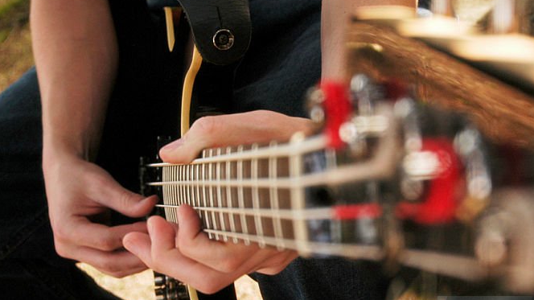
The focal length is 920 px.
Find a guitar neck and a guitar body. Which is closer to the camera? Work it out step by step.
Guitar neck: at (269, 196), depth ≈ 47.8 cm
Guitar body: at (173, 297), depth ≈ 83.6 cm
Compare the depths: 47.8 < 83.6
Closer: guitar neck
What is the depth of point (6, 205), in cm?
88.6
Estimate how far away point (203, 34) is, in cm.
73.3
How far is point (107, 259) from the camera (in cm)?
81.3
